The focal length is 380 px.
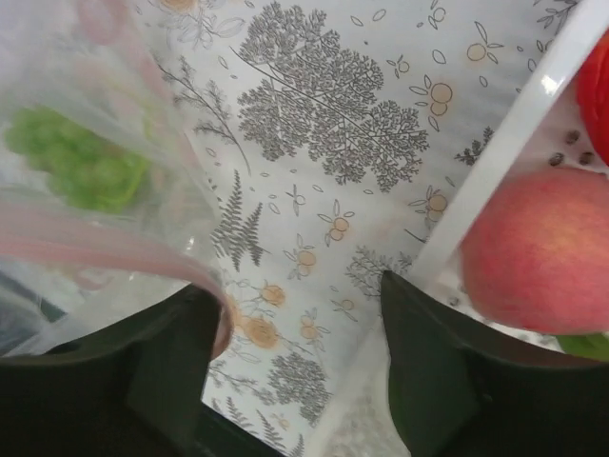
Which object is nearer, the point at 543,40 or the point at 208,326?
the point at 208,326

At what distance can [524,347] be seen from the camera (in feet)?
0.251

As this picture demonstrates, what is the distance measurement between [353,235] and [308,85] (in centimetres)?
9.6

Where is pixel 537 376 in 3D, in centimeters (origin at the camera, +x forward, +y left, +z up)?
(4.9, -3.1, -1.9)

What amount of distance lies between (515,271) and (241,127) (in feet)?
0.595

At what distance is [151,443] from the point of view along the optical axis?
81mm

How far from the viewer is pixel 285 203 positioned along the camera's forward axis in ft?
0.829

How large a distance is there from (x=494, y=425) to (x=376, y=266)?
0.598 feet

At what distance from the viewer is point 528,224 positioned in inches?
5.55

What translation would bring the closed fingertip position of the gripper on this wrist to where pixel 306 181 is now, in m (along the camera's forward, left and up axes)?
(0.092, -0.003, 0.052)

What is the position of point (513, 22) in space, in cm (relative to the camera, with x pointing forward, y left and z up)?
(17.5, -9.9, 10.0)

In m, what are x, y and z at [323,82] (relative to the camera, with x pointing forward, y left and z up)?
(0.217, -0.011, 0.088)

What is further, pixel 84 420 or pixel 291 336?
pixel 291 336

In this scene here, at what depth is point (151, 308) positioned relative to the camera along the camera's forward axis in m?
0.102

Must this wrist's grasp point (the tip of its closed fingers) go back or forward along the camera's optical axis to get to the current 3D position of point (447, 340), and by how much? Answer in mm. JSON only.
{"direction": "back", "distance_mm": 69}

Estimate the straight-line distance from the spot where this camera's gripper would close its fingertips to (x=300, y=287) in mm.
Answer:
123

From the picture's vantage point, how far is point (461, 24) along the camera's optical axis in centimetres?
18.3

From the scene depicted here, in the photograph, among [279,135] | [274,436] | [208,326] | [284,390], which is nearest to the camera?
[208,326]

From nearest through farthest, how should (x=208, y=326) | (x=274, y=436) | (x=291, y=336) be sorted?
(x=208, y=326) → (x=291, y=336) → (x=274, y=436)

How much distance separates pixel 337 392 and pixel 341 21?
0.839 ft

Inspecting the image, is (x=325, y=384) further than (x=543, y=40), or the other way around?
(x=325, y=384)

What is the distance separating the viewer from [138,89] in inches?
10.24

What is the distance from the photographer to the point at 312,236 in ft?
0.830

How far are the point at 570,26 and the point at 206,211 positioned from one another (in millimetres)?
232

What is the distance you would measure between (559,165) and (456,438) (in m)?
0.163

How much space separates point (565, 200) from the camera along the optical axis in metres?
0.139

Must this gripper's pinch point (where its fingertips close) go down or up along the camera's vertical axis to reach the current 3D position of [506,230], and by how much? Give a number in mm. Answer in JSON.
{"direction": "up", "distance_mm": 20}
